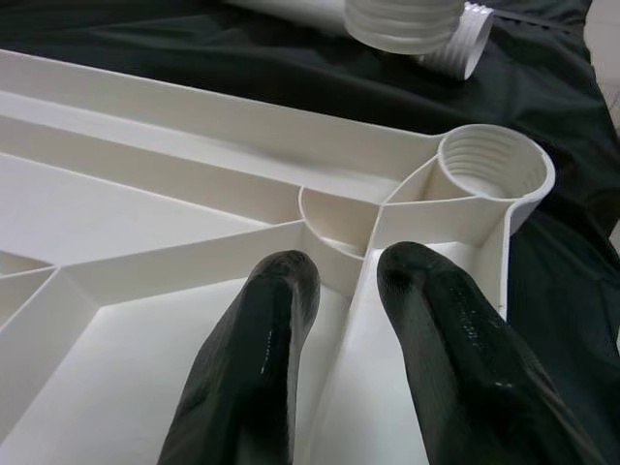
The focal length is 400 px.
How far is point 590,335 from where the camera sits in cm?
14.3

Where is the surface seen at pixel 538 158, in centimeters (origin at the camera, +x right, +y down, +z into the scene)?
(9.4, -3.1, 16.9)

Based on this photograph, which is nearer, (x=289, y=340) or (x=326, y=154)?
(x=289, y=340)

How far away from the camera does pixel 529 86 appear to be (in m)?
0.256

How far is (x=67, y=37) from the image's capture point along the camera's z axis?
11.40 inches

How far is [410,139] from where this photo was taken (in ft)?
0.594

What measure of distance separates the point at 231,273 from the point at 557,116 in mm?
204

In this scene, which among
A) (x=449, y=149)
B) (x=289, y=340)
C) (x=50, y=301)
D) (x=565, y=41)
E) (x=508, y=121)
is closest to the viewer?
(x=289, y=340)

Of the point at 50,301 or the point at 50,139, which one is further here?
the point at 50,139

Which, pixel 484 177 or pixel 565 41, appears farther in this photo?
pixel 565 41

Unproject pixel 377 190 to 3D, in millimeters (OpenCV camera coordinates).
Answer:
(30, -20, 195)

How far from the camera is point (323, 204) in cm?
18.0

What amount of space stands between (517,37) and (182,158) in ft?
0.854

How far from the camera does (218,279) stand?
166 mm

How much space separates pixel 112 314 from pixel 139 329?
0.016 meters

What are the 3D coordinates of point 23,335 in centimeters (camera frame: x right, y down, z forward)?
(-9.4, 3.4, 12.9)

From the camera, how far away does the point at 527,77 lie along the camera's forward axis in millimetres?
265

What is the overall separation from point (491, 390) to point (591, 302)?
126 mm

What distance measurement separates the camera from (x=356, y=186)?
0.657ft

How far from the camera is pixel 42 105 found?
22.9 centimetres

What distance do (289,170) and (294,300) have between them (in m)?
0.139

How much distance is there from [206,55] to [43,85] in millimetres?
97

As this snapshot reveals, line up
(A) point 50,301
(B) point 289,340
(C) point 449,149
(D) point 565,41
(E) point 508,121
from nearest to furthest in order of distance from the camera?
(B) point 289,340 → (A) point 50,301 → (C) point 449,149 → (E) point 508,121 → (D) point 565,41
